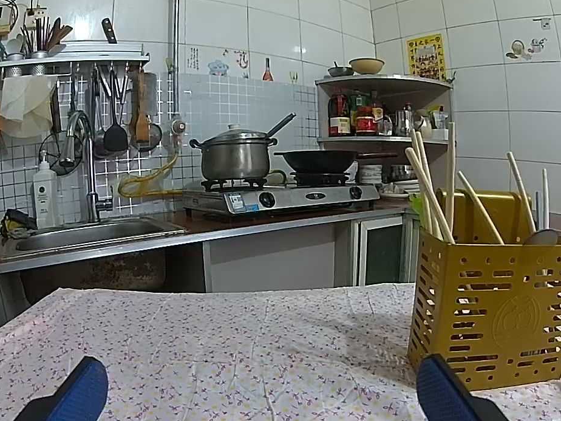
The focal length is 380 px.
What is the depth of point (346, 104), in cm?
183.5
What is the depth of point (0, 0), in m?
0.929
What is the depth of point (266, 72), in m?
1.668
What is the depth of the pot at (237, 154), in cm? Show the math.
Real size ≈ 17.8 cm
Edges: (242, 128), (251, 179)
Size in the image = √((251 - 242)² + (179 - 128)²) = 52 px
Depth = focal length × real size / size in the image = 380 × 17.8 / 52 = 130.1 cm
